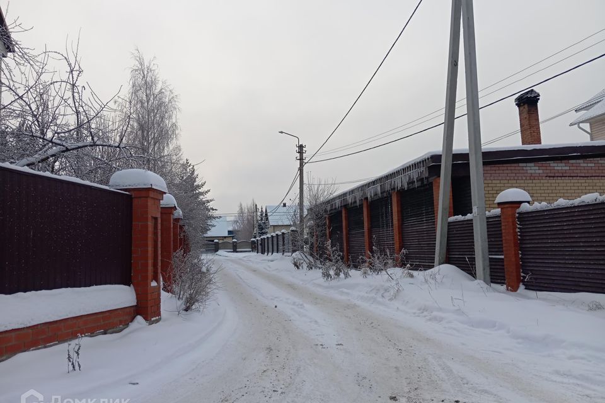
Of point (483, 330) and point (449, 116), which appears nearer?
point (483, 330)

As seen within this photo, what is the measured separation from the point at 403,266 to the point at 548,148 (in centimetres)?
584

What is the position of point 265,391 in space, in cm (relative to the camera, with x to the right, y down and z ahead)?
(-38, 195, 417)

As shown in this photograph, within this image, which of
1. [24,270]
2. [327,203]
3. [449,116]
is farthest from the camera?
[327,203]

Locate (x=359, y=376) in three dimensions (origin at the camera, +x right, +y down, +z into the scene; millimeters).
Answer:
(648, 1994, 4605)

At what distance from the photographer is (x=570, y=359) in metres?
5.09

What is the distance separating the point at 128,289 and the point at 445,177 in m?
7.90

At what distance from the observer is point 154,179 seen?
22.6ft

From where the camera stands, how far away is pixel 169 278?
32.5 feet

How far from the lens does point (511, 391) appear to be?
4.06m

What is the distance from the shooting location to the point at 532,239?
27.4 feet

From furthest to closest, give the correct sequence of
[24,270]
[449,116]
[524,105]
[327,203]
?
1. [327,203]
2. [524,105]
3. [449,116]
4. [24,270]

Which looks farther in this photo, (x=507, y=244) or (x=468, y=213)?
(x=468, y=213)

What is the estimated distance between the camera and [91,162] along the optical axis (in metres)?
10.0

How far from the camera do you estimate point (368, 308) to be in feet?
30.9

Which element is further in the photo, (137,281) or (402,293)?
(402,293)

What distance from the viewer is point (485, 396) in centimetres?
395

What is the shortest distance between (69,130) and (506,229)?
855cm

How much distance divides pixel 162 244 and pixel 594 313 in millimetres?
9016

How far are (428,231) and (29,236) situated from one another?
1130 cm

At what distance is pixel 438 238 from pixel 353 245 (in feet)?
31.2

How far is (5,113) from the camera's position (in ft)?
19.8

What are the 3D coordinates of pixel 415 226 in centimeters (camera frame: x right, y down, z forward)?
(391, 86, 1402)
